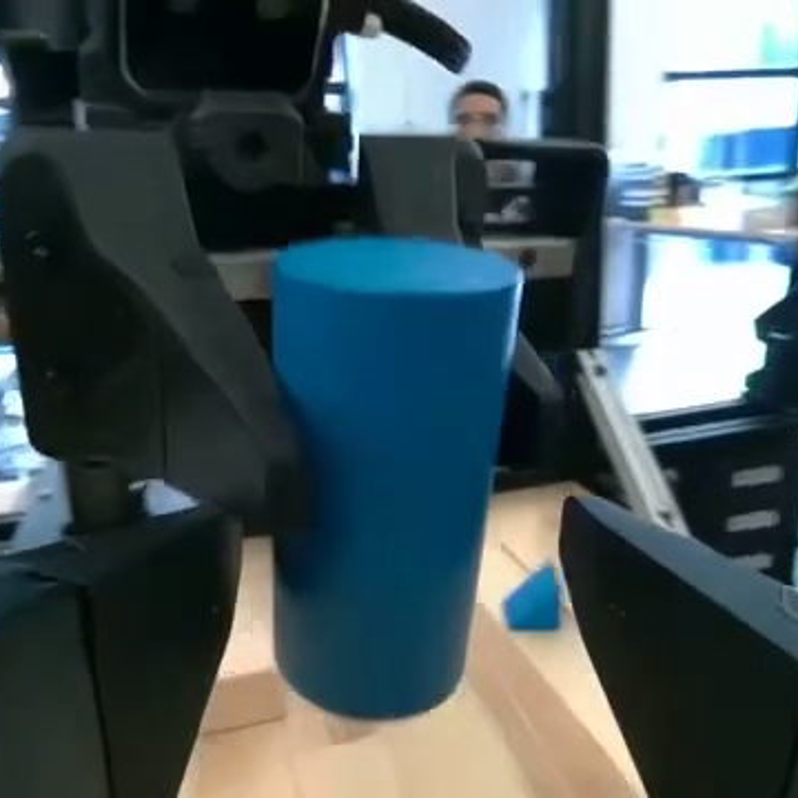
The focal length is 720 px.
Input: How far do I need to slide sideways to line up with the dark blue block at (395,309)?
Output: left: 3 mm
